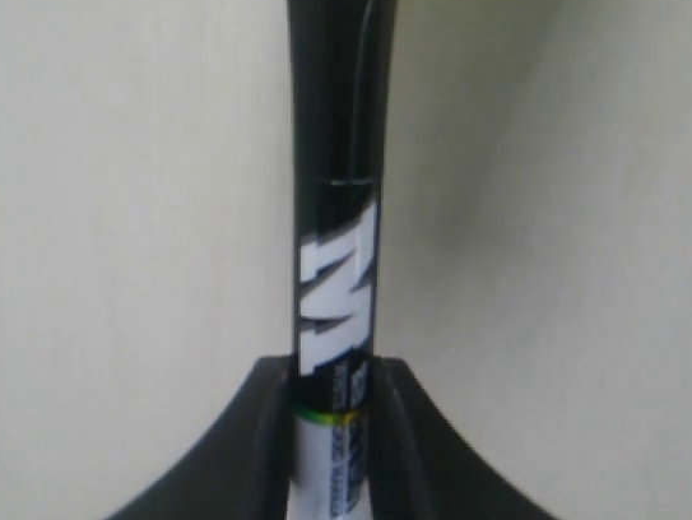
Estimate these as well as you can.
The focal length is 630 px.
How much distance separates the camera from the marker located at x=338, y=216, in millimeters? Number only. 83
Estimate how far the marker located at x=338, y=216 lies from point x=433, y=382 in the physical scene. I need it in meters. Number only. 0.08
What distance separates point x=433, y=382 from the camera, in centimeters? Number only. 15
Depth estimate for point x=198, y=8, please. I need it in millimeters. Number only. 148
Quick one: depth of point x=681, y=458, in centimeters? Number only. 14
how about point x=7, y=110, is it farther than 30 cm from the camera no
